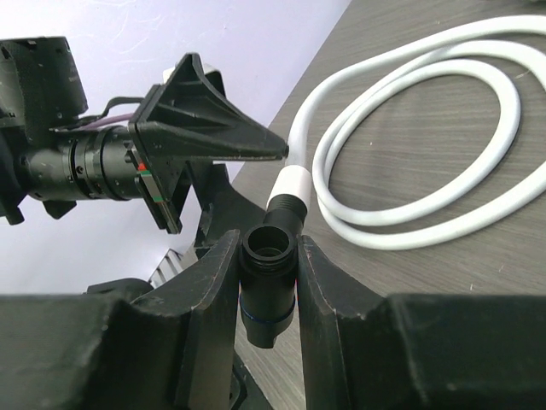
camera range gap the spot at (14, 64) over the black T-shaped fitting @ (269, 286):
84 mm
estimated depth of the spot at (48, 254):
582 mm
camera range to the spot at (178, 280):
92 mm
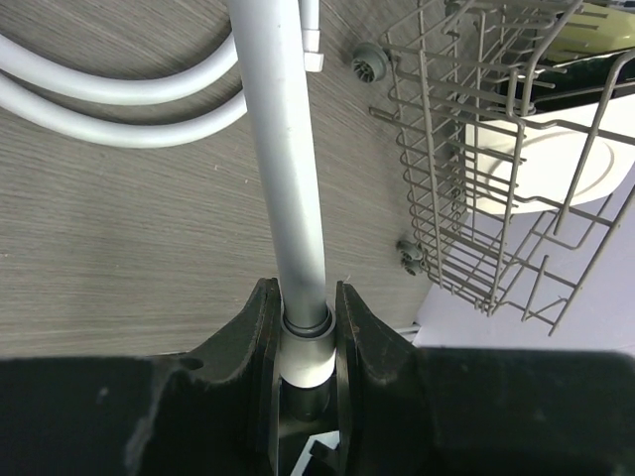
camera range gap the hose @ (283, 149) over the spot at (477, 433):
61 mm
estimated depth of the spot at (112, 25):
213 mm
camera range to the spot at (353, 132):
409 mm
